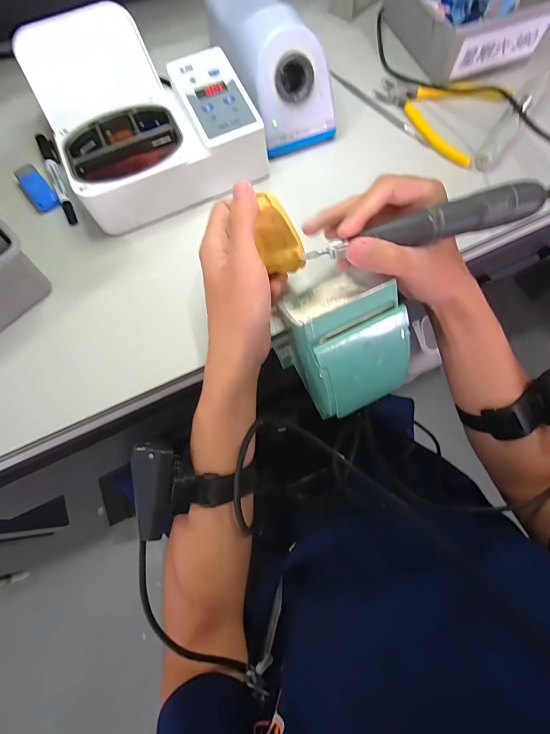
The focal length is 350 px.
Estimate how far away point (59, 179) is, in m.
0.381
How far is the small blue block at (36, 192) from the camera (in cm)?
38.0
